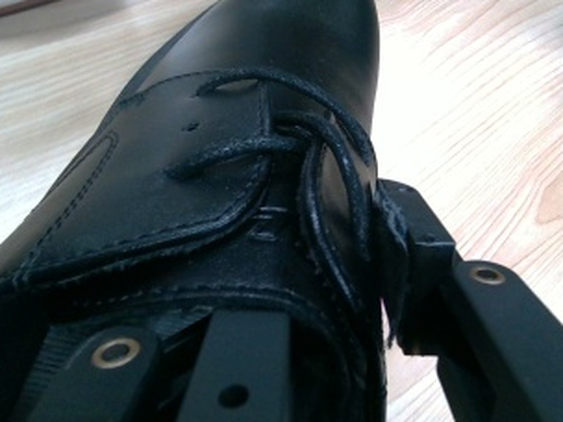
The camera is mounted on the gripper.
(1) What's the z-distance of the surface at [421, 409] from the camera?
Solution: 16.8 centimeters
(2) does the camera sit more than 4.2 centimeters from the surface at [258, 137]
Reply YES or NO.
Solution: YES
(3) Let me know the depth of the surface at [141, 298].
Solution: 6.9 centimeters
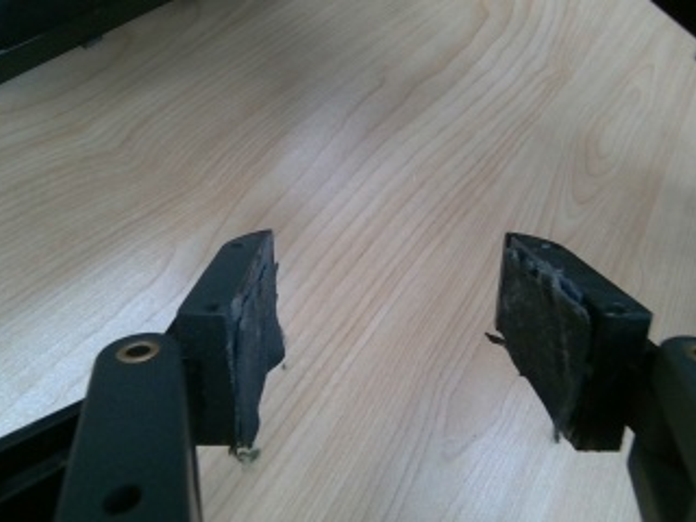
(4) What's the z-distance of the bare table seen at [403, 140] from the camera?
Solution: 24.8 centimeters
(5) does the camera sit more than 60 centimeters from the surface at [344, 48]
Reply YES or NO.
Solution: NO
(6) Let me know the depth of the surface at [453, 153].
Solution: 25.7 centimeters
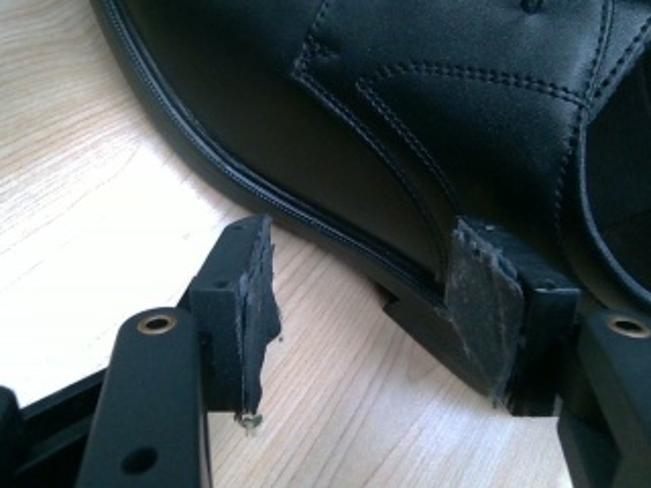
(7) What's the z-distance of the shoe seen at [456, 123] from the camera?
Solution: 10.7 centimeters
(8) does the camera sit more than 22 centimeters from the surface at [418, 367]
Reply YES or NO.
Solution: NO
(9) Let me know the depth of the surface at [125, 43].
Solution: 15.2 centimeters
